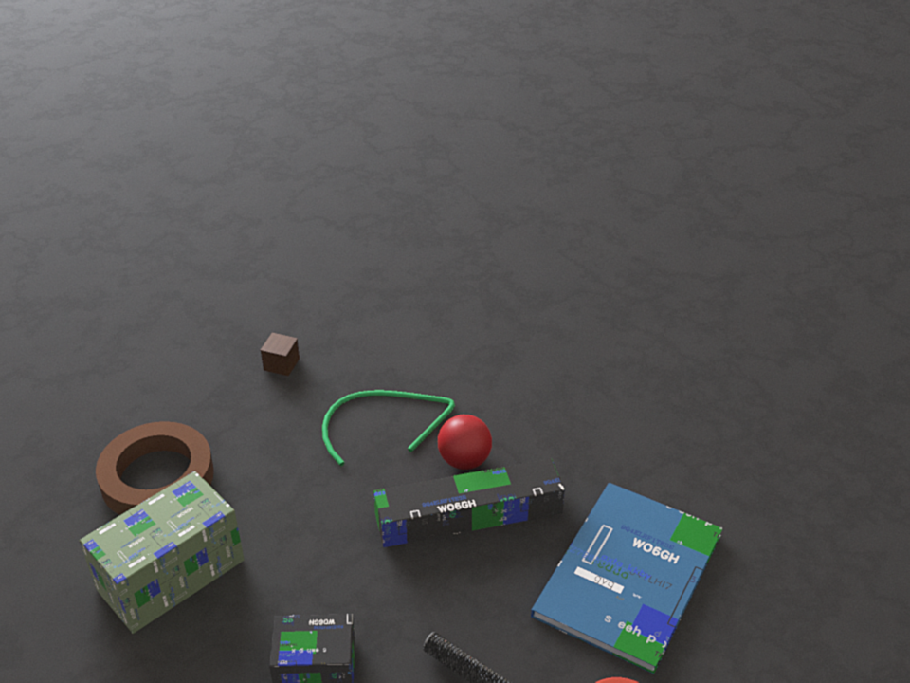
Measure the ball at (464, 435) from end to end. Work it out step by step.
Actual size ≈ 5.5 cm
Endpoints: (464, 415), (464, 469)
Apparent size = 469 - 415 = 54 px
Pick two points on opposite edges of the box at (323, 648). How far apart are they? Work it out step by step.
Actual size ≈ 7.1 cm
Endpoints: (271, 648), (354, 648)
Apparent size = 354 - 271 = 83 px
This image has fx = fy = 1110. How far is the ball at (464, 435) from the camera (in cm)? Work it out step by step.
Depth = focal length * actual size / apparent size = 1110 * 5.5 / 54 = 113.1 cm
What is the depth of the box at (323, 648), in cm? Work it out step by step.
Depth = focal length * actual size / apparent size = 1110 * 7.1 / 83 = 95.0 cm
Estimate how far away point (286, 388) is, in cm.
125.5
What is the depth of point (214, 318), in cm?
134.8
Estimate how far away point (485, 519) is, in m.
1.09
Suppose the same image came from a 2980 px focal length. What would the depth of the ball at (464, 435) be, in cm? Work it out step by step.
Depth = focal length * actual size / apparent size = 2980 * 5.5 / 54 = 303.5 cm
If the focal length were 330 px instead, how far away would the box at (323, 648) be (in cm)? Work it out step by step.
Depth = focal length * actual size / apparent size = 330 * 7.1 / 83 = 28.2 cm
